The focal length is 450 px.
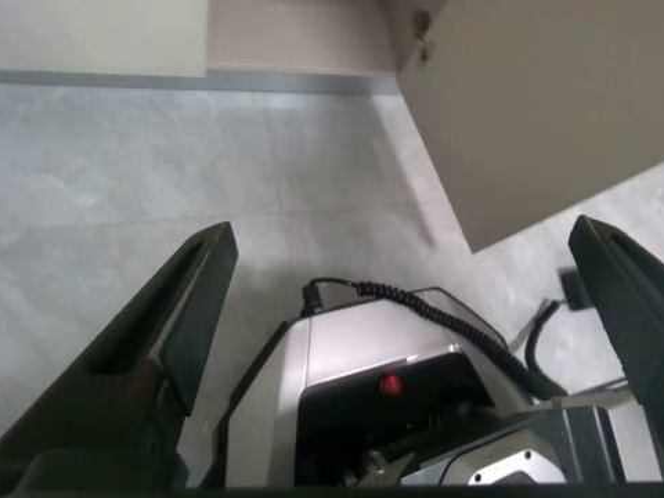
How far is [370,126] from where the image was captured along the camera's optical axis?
1006mm

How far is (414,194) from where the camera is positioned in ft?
3.265

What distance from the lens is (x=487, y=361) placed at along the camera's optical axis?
643 mm

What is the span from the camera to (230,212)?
857mm

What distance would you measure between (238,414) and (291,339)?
109mm

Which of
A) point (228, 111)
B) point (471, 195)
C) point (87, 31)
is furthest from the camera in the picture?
point (228, 111)

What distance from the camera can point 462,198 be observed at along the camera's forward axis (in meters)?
0.786

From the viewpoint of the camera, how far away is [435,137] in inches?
32.80

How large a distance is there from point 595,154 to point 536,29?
7.76 inches

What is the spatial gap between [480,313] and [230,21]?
2.438 ft

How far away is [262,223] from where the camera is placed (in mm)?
875

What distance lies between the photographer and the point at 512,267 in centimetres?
101.4

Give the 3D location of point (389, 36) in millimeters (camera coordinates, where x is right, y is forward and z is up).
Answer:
(118, 914, 430)

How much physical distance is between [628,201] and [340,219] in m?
0.850

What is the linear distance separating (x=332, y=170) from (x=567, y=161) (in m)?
0.489

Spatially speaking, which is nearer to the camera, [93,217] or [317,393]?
[317,393]

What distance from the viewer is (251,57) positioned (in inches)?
31.30

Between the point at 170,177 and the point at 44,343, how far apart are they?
335 mm

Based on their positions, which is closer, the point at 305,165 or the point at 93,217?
the point at 93,217

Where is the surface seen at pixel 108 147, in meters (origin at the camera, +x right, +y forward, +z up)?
(-0.390, 0.831, 0.178)

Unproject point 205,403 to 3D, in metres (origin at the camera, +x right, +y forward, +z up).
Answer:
(-0.203, 0.748, -0.251)

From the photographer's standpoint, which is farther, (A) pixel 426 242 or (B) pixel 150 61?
(A) pixel 426 242

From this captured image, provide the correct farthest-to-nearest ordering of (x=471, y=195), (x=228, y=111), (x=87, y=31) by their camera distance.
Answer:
(x=228, y=111) > (x=471, y=195) > (x=87, y=31)
